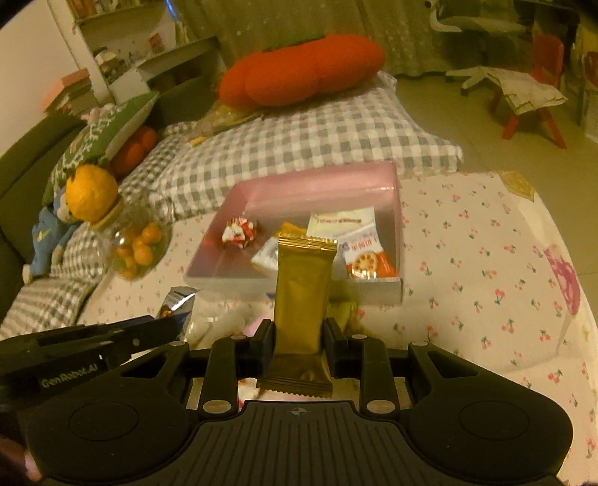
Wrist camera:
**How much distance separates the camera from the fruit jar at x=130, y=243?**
433 mm

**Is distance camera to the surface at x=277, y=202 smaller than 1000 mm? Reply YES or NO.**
YES

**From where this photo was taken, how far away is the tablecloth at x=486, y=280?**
252 mm

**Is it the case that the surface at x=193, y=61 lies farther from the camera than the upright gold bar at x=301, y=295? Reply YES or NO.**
YES

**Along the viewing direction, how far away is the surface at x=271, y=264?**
345 mm

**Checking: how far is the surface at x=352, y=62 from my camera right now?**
431 mm

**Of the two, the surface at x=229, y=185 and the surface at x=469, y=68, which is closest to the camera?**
the surface at x=229, y=185

